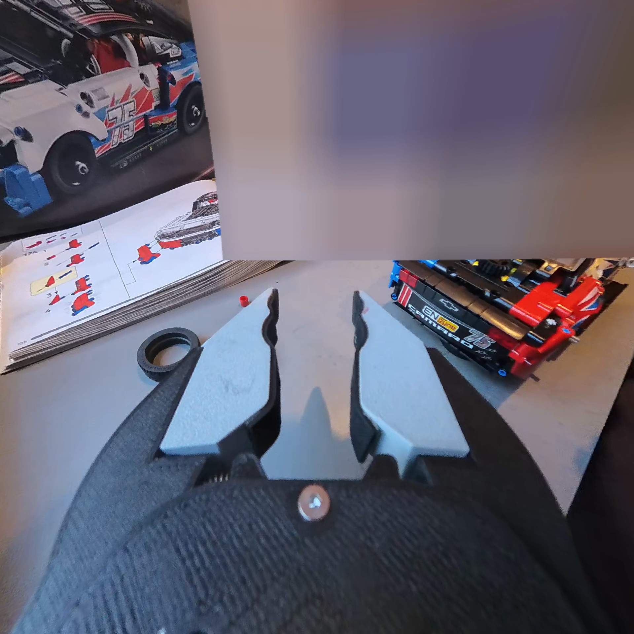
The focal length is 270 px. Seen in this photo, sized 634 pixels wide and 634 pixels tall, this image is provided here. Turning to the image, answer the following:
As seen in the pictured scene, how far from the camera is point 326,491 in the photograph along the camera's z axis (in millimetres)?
52

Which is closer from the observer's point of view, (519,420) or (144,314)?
(519,420)

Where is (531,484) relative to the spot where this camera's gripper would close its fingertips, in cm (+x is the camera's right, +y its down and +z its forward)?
(4.6, 5.0, -9.6)

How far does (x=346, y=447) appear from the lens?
169 mm

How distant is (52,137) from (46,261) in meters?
0.131

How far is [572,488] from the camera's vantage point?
158mm

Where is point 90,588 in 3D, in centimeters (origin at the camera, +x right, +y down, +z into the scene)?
(-3.4, 4.1, 4.0)

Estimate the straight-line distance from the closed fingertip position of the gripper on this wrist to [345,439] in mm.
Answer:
98

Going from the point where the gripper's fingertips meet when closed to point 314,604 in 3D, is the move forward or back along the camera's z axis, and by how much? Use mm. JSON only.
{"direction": "back", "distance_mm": 113}

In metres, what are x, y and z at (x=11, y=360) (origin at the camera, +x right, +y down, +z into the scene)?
(-0.219, 0.031, 0.191)

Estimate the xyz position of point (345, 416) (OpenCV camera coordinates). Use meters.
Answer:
(0.020, 0.068, 0.183)

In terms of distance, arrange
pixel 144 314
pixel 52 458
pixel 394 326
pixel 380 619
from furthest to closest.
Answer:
1. pixel 144 314
2. pixel 52 458
3. pixel 394 326
4. pixel 380 619

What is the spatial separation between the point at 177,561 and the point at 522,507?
6.4 cm

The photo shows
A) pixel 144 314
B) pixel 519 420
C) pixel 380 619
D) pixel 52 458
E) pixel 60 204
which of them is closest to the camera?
pixel 380 619

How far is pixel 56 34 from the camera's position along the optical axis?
0.241m

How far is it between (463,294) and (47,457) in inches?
10.73

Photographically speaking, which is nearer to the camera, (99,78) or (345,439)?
(345,439)

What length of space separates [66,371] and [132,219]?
0.636 ft

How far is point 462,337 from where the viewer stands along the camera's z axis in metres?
0.186

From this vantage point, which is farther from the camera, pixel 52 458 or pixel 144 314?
pixel 144 314

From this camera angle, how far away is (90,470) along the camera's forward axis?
58mm

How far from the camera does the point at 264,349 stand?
92mm

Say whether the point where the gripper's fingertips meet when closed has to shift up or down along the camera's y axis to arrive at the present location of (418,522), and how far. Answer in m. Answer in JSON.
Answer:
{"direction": "down", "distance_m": 0.052}

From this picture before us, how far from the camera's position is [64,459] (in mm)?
156

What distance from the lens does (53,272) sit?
0.252 metres

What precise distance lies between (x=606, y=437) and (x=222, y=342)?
261mm

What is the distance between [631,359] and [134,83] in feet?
1.818
